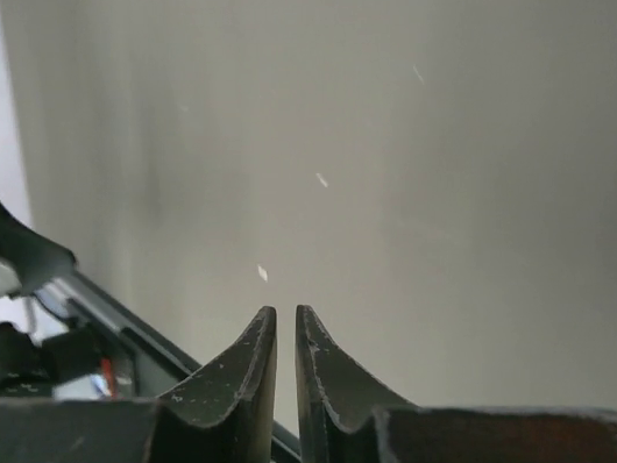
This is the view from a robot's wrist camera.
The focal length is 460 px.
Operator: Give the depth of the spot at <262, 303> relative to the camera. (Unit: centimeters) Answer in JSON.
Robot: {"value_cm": 32.8}
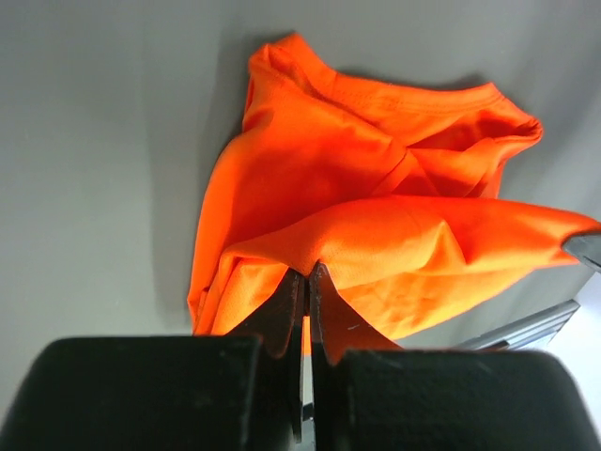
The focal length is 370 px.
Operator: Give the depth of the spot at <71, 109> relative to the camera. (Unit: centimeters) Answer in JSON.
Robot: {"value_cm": 14.6}
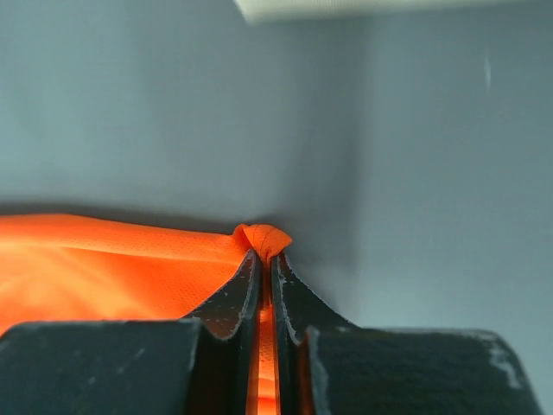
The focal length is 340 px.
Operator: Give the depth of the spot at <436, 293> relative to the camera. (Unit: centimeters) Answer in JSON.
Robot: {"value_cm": 14.0}
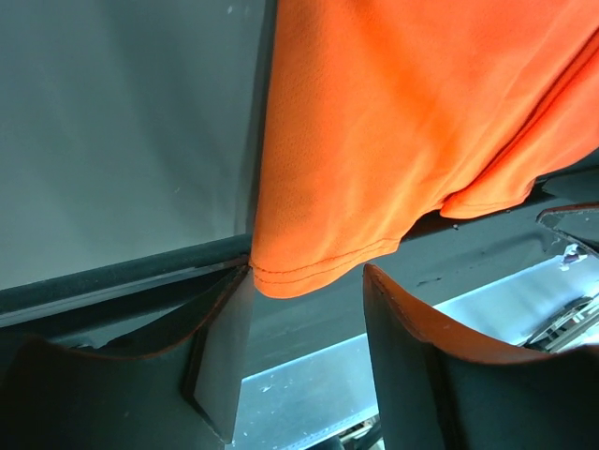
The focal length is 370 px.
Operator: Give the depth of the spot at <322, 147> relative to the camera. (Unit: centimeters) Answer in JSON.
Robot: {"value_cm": 13.0}
